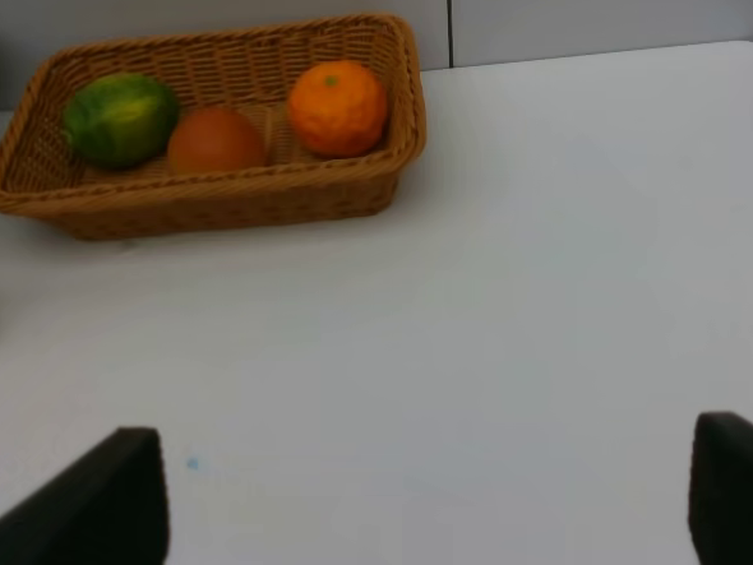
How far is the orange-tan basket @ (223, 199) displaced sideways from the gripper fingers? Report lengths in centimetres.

left by 12.4 cm

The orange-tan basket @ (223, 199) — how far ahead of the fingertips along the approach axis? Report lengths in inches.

roughly 16.0 in

